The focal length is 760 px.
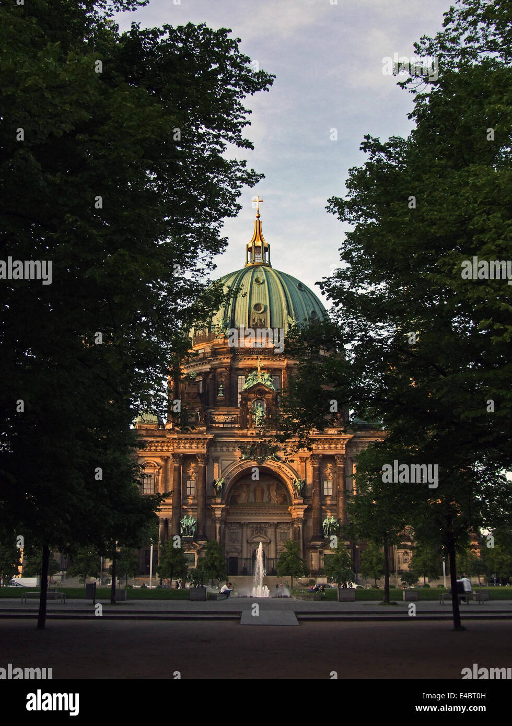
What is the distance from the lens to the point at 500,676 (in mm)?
13781

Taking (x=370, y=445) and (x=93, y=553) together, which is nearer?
(x=370, y=445)

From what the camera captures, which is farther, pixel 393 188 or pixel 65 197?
pixel 393 188

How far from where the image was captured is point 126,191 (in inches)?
571

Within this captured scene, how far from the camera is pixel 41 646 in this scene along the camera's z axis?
1850cm

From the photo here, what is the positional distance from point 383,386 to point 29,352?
1053 cm

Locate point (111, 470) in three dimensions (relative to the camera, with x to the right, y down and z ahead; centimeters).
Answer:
(-518, 387, 2733)

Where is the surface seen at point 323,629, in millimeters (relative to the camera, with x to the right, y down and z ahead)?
(2256, 8947, 25609)

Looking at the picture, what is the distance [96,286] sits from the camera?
1418cm

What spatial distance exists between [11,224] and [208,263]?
11191mm

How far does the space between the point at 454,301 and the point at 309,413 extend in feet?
25.7

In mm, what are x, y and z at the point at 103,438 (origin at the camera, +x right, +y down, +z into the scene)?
(-4942, 2458, 24641)

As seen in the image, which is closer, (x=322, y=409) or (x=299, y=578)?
(x=322, y=409)

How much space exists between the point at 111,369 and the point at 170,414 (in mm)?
7190

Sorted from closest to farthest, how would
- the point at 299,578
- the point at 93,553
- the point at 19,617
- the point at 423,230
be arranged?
the point at 423,230
the point at 19,617
the point at 93,553
the point at 299,578

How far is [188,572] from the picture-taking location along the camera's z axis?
67875mm

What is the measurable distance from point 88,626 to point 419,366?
14.7 m

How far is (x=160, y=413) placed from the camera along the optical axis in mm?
23094

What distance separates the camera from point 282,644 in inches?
764

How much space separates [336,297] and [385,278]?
202 centimetres

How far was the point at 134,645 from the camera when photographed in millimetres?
19266

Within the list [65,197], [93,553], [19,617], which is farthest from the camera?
[93,553]

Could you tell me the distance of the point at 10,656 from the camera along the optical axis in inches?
640
